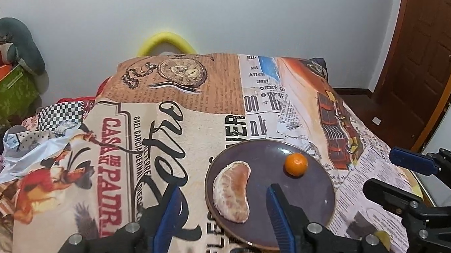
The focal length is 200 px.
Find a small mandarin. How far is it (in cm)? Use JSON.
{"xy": [296, 165], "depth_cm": 29.7}
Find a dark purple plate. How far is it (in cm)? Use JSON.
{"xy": [310, 205], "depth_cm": 26.8}
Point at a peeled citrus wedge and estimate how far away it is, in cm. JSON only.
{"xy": [233, 191], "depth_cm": 25.4}
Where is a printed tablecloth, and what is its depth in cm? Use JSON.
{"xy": [125, 155], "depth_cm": 31.1}
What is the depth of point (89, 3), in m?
0.799
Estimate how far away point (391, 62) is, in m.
1.435
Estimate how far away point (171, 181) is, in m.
0.289
